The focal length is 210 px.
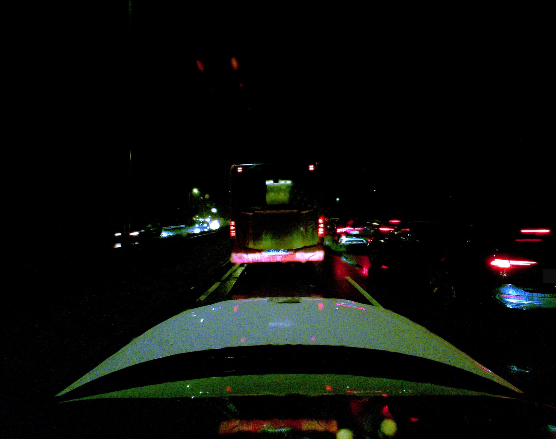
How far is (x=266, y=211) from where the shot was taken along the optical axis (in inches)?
216

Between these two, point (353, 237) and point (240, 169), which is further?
point (353, 237)

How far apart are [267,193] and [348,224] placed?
19.3ft

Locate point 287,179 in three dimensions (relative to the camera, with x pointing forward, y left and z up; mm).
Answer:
(5485, -150, 1016)

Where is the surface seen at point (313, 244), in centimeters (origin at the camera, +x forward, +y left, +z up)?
(552, -83, -68)

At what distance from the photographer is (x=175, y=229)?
112 ft

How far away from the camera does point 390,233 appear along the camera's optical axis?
5.90 metres

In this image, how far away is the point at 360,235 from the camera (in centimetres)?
999

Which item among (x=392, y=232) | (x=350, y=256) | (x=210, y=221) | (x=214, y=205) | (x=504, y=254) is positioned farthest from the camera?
(x=214, y=205)

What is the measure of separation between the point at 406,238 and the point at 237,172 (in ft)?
14.7

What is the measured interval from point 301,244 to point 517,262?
3800 millimetres

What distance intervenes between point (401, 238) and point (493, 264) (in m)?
2.25

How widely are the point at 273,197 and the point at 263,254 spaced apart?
4.89ft

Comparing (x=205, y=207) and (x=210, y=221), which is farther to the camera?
(x=205, y=207)

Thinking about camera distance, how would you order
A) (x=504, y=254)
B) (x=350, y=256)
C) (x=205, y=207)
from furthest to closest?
(x=205, y=207) > (x=350, y=256) > (x=504, y=254)

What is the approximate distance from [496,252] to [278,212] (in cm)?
408

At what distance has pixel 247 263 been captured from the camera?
547 cm

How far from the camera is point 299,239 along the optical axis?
5.48 m

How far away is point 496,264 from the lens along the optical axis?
2.91 meters

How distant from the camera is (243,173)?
5.55 metres

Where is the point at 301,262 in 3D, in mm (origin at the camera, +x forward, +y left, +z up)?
(5416, -504, -1135)

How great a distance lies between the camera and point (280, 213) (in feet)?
18.0
